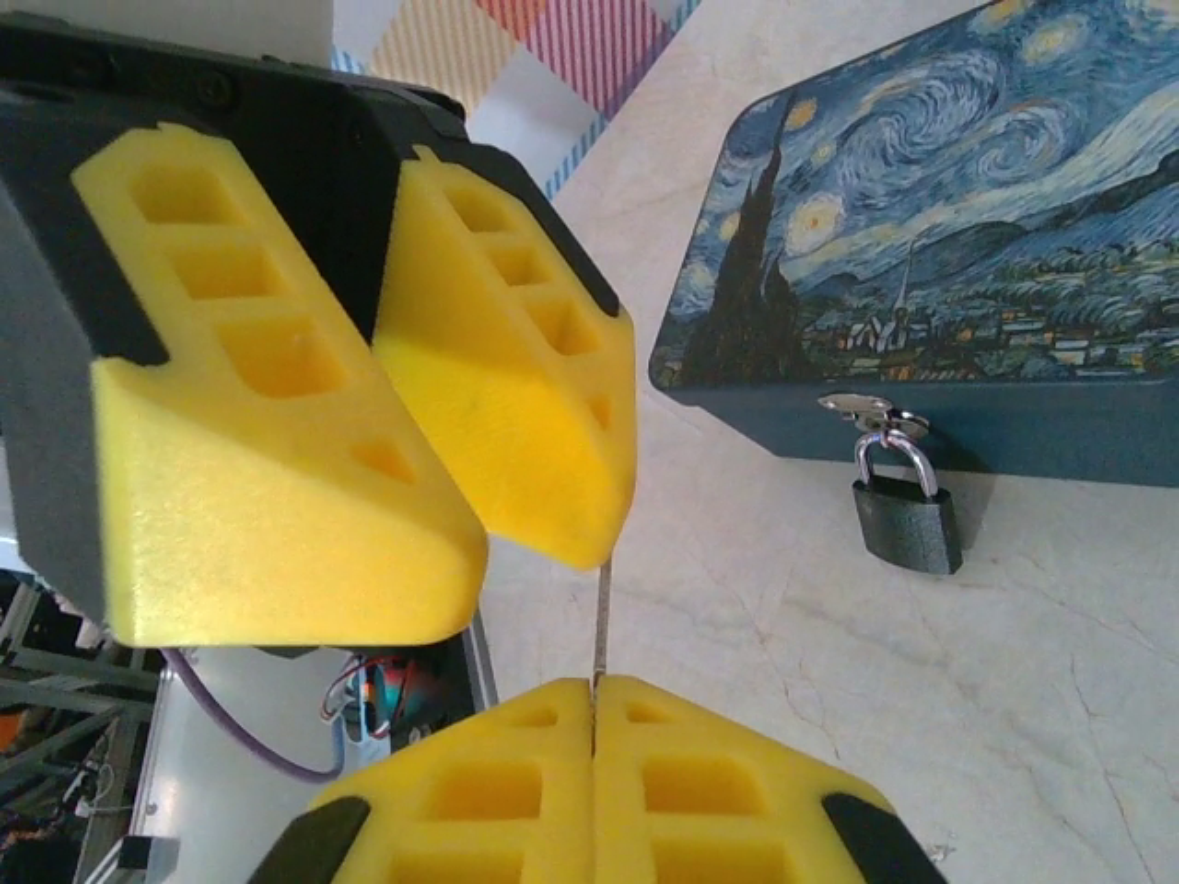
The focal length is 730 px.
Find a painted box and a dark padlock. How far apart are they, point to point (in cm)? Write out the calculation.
Painted box: pixel (940, 221), depth ≈ 20.0 cm
Dark padlock: pixel (907, 516), depth ≈ 22.7 cm
Offset in the image plane ≈ 8.5 cm
Depth offset = 22.7 - 20.0 = 2.7 cm
Distance = sqrt(offset in the image plane^2 + depth offset^2) = sqrt(8.5^2 + 2.7^2) = 8.9 cm
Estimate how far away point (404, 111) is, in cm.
11.6
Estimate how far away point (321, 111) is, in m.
0.12
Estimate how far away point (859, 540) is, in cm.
26.5
